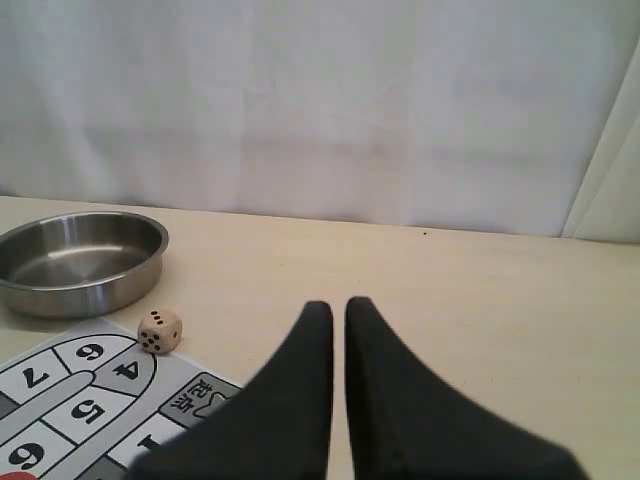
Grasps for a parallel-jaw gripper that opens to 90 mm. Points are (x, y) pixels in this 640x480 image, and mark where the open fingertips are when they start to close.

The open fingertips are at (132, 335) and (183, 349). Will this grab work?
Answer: Yes

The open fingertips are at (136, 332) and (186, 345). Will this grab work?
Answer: Yes

